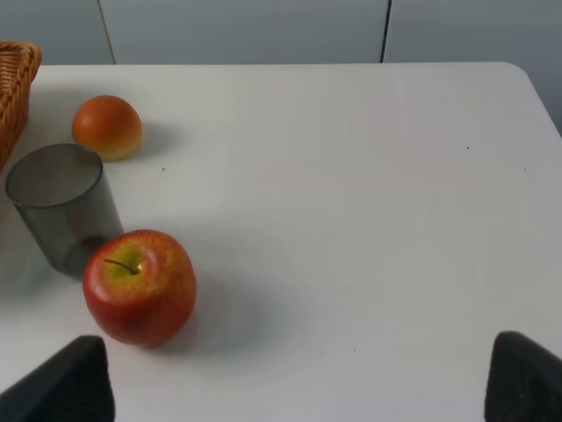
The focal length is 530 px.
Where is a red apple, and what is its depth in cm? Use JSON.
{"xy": [140, 287], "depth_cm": 35.9}
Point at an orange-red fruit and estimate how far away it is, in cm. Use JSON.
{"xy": [106, 127], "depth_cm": 51.6}
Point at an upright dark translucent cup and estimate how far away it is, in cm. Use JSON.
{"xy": [63, 205], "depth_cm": 37.2}
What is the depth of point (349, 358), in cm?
39.2
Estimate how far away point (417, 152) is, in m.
0.546
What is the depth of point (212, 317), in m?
0.416
